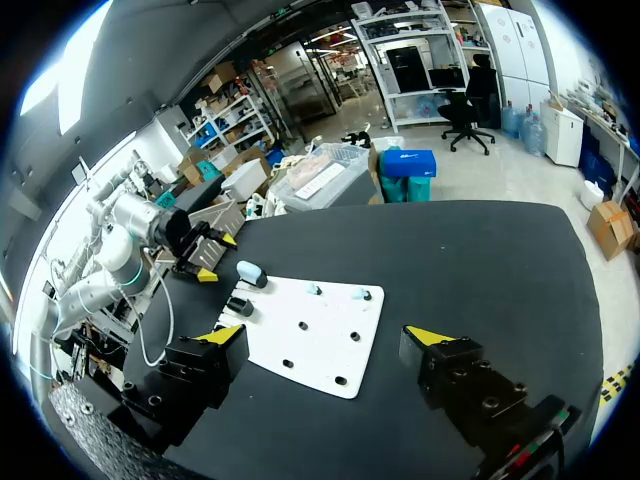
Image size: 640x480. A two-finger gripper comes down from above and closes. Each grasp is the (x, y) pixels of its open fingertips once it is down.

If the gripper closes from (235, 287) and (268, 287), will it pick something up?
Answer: No

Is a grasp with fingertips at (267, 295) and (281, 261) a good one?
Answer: No

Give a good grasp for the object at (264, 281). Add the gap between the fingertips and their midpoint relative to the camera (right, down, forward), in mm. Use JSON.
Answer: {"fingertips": [[239, 278], [272, 276]], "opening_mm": 85, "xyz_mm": [-128, 49, 371]}

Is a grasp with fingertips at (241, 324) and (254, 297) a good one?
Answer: Yes

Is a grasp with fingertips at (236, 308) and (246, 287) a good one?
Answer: No

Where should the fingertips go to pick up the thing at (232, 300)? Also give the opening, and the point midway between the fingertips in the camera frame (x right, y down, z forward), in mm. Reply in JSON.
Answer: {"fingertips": [[235, 321], [249, 297]], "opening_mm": 52, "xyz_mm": [-150, 106, 353]}

